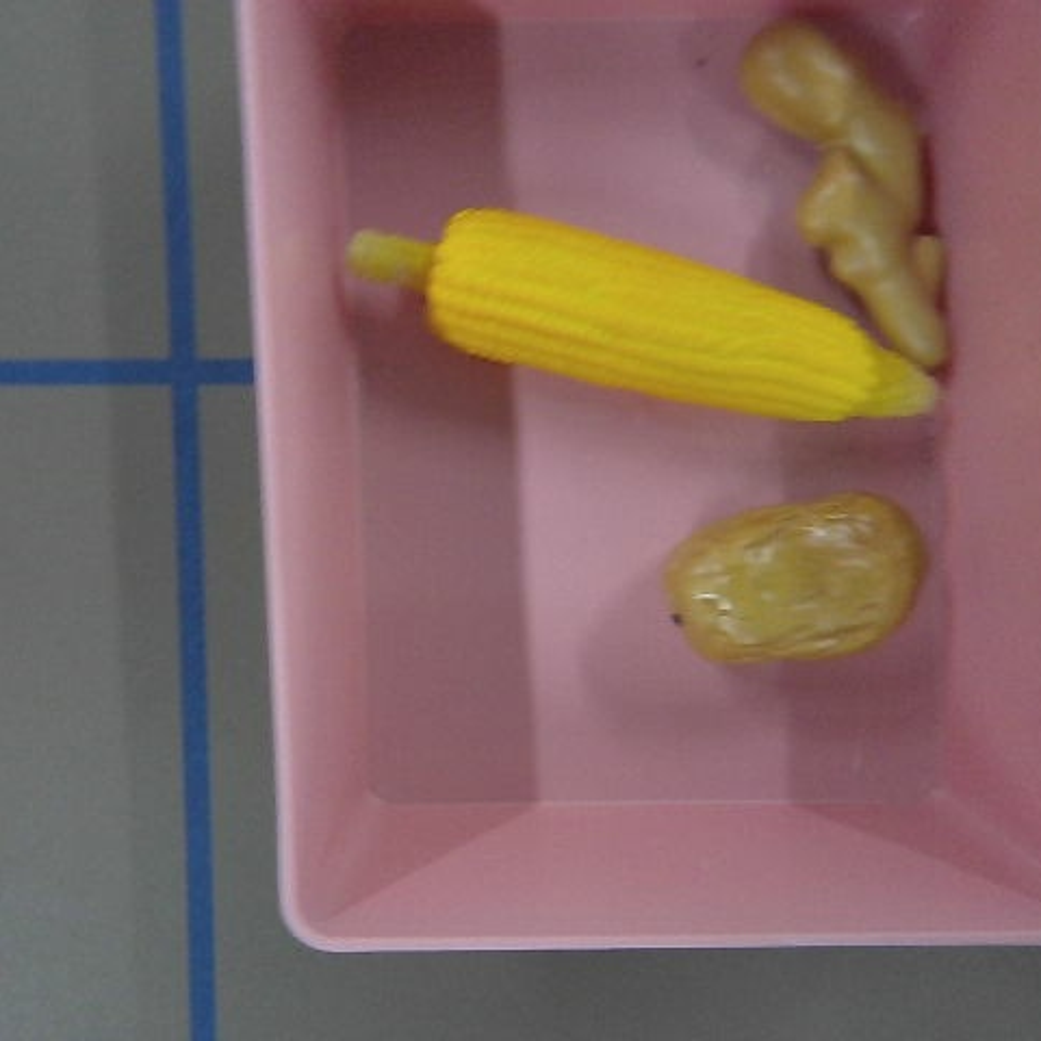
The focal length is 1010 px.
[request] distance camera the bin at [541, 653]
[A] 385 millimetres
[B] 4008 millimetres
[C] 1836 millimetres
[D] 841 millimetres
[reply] [A] 385 millimetres
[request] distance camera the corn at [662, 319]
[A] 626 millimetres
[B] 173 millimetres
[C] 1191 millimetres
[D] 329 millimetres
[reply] [D] 329 millimetres
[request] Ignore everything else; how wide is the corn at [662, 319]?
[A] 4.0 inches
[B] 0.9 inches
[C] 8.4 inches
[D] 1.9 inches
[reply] [D] 1.9 inches
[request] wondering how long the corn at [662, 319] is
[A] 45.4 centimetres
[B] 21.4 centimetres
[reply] [B] 21.4 centimetres
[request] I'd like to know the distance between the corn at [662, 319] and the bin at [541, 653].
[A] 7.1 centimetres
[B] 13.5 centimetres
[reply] [B] 13.5 centimetres
